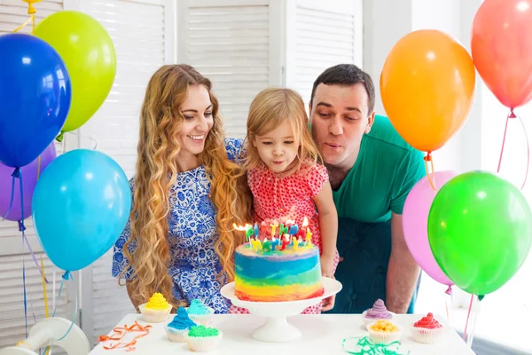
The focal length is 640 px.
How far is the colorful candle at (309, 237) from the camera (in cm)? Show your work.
Edges: (309, 227), (307, 245)
Physical span: about 5.0 cm
Apparent span = sqrt((309 - 307)^2 + (245 - 227)^2) = 18 px
Distance from the camera = focal length * physical span / apparent span = 640 * 5.0 / 18 = 177.8 cm
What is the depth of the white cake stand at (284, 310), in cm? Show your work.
Edges: (220, 293), (341, 286)
Physical span: about 32.2 cm
Apparent span = sqrt((341 - 220)^2 + (293 - 286)^2) = 121 px
Distance from the camera = focal length * physical span / apparent span = 640 * 32.2 / 121 = 170.3 cm
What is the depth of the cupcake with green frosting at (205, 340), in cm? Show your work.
Edges: (185, 338), (221, 338)
Physical span: about 9.0 cm
Apparent span = 221 - 185 = 36 px
Distance from the camera = focal length * physical span / apparent span = 640 * 9.0 / 36 = 160.0 cm
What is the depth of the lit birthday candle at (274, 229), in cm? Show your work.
Edges: (274, 222), (274, 237)
Physical span: about 4.0 cm
Apparent span = 237 - 222 = 15 px
Distance from the camera = focal length * physical span / apparent span = 640 * 4.0 / 15 = 170.7 cm
